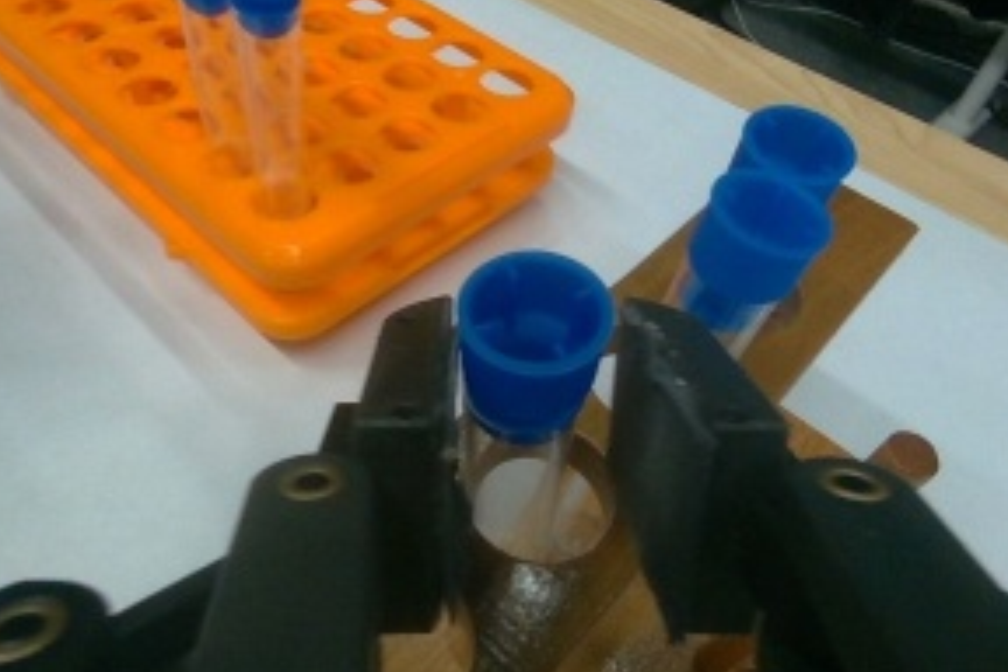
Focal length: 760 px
Does moving the blue-capped tube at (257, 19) a short way to the left in the image take it farther from the blue cap at (537, 313)?
1. no
2. yes
2
If the blue-capped tube slid sideways at a constant speed, which way, left or right, would get it out of the photo sooner?
1. right
2. left
2
Suppose someone insists the blue cap at (537, 313) is not farther from the camera than the blue-capped tube. Are they wrong or right?
1. wrong
2. right
2
If the blue-capped tube and the blue cap at (537, 313) were towed in a line straight toward the camera, would the blue cap at (537, 313) be in front?
1. no
2. yes
2
